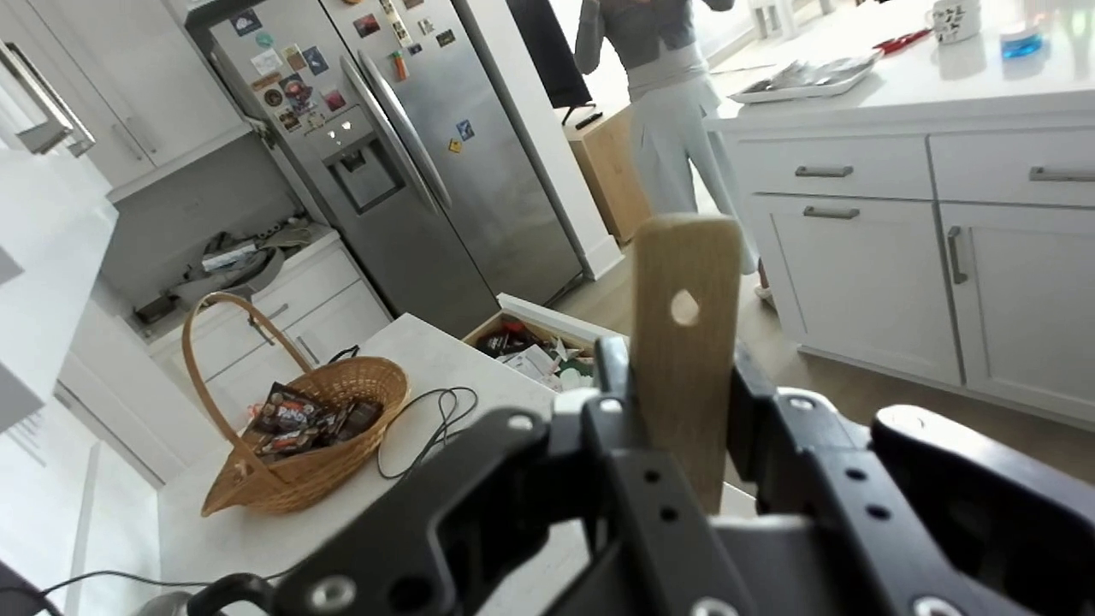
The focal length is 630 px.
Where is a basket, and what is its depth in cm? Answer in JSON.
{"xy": [283, 486], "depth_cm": 94.7}
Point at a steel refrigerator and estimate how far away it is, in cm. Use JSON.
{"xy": [393, 133], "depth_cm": 249.6}
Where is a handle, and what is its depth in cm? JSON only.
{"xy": [960, 276], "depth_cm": 145.4}
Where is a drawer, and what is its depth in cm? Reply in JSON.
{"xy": [865, 165], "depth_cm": 146.5}
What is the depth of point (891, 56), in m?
1.556
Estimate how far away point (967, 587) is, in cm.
7.4
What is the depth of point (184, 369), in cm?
235.1
